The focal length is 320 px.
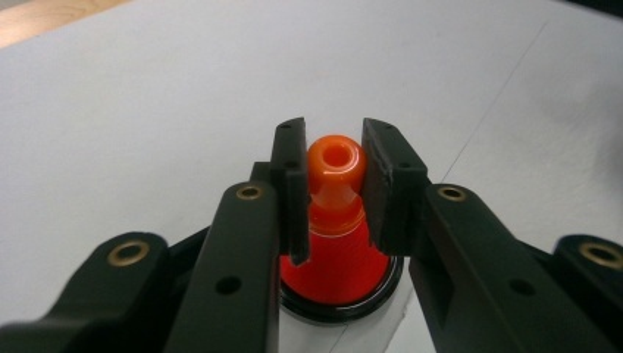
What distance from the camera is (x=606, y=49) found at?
293mm

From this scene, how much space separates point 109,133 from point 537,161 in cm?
26.4

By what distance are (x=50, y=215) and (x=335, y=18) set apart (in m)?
0.26

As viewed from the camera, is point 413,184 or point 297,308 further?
point 297,308

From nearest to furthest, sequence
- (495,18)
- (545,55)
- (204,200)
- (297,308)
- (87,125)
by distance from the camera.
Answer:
(297,308)
(204,200)
(87,125)
(545,55)
(495,18)

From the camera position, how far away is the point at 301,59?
0.24m

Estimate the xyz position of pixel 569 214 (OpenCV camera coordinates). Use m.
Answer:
(0.147, 0.022, 0.179)

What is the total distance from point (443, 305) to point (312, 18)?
0.896 feet

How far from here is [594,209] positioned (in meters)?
0.18

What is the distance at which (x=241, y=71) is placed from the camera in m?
0.23

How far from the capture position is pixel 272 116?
0.20 metres

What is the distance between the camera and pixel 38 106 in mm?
193

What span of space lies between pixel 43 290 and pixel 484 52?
1.100 ft

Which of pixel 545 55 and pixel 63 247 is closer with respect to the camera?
pixel 63 247

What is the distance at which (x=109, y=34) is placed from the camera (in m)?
0.24

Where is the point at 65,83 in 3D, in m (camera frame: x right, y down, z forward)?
(-0.161, -0.061, 0.207)

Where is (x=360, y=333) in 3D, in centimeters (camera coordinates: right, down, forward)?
(2.1, 6.6, 13.3)

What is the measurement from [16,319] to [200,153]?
0.10m

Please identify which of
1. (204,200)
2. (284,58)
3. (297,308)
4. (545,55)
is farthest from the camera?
(545,55)

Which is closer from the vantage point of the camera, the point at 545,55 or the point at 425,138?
the point at 425,138

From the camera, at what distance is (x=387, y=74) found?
9.55 inches

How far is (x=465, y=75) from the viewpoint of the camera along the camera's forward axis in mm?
250

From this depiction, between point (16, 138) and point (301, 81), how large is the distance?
0.568 ft
